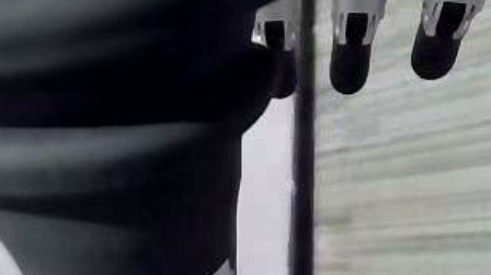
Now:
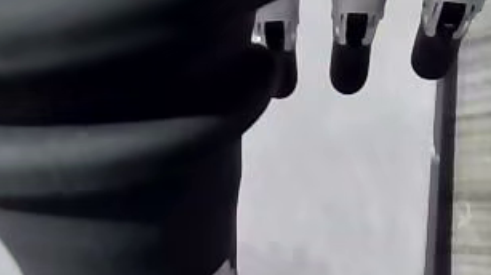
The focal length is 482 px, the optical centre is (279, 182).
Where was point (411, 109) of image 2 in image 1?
[264, 150]
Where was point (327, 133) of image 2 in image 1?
hidden
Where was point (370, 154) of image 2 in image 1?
hidden
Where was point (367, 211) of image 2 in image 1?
hidden
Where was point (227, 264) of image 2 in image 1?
on the gripper
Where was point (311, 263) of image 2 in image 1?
out of view
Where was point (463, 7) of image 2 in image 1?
on the gripper
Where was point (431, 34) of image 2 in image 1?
on the gripper
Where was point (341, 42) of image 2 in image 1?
on the gripper
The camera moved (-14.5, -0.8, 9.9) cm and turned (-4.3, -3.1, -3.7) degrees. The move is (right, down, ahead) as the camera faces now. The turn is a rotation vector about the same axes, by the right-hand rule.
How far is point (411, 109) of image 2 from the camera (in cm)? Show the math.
In image 1: (264, 150)
Lens distortion: small
With the camera's turn undone = (264, 150) rotated by (4.3, 3.1, 3.7) degrees = (293, 113)
Parallax in x = 293 - 411 = -118 px
Pixels from centre = 293 - 279 = 14 px
Depth = (focal length * move right - pixels from centre * move ahead) / parallax = (482 * (-14.5) - 14 * 9.9) / (-118) = (-6989 - 138.6) / (-118) = -7127.6 / (-118) = 60.4 cm
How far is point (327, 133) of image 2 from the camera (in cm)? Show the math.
In image 1: hidden, so can't triangulate
Estimated depth ≈ 46.0 cm
